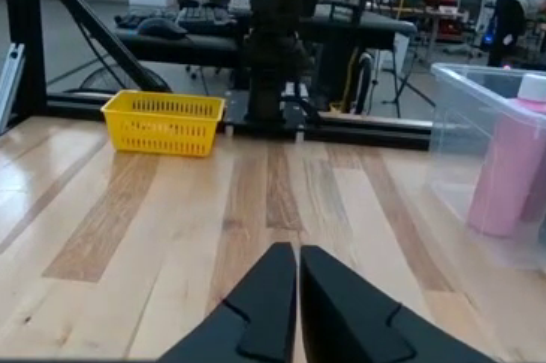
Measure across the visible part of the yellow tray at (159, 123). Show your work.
Actual span ≈ 13.9 cm
Edge pixels: (107, 119), (216, 128)
Span in pixels = √((216 − 107)² + (128 − 119)²) = 109 px
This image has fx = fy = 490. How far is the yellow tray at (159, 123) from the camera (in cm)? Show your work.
Distance = focal length × actual span / span in pixels = 490 × 13.9 / 109 = 62.5 cm
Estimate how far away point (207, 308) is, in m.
0.365
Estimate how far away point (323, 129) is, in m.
0.758
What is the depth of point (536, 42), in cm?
378.4
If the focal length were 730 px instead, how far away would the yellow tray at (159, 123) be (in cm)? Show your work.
Distance = focal length × actual span / span in pixels = 730 × 13.9 / 109 = 93.1 cm
